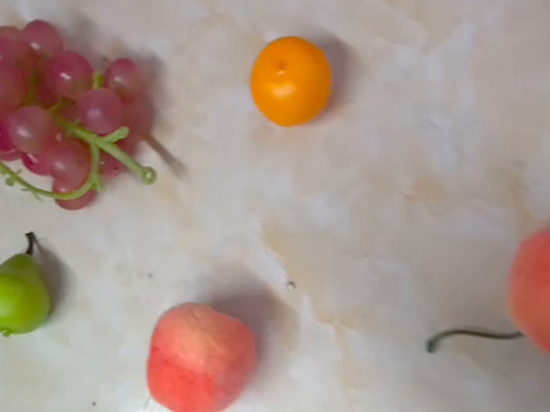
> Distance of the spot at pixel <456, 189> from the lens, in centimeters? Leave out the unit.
20.7
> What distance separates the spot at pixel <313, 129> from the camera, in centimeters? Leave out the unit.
23.1
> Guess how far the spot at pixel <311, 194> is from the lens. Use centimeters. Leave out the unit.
22.4
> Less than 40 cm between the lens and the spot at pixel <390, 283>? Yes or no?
Yes
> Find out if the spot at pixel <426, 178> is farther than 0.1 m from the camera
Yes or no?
Yes
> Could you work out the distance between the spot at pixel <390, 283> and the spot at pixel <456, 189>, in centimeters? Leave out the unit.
4.2
